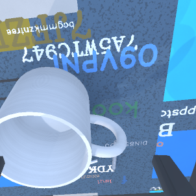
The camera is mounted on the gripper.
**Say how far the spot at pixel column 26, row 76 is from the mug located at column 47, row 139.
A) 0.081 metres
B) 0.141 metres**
A

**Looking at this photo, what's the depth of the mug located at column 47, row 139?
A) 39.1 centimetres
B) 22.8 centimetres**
B

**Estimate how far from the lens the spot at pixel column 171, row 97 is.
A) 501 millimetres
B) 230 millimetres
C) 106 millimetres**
B

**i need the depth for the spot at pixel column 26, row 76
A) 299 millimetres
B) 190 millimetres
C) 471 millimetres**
B

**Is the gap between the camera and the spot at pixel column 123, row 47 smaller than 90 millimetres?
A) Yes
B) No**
B

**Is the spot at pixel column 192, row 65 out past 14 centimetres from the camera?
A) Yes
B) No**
A

